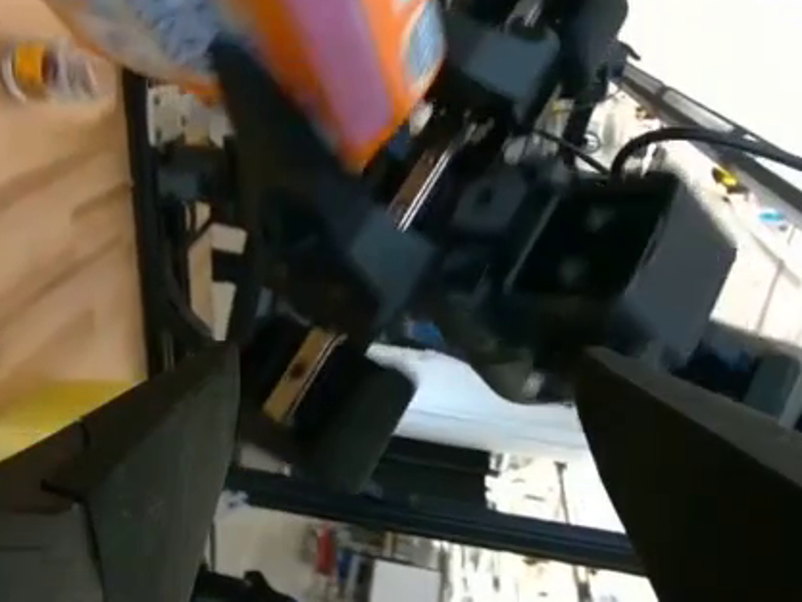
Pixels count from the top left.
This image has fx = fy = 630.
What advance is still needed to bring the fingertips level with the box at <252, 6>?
3.3 cm
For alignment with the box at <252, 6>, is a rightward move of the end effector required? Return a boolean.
False
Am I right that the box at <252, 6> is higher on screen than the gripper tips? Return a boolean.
True
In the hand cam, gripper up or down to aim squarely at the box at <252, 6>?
Up
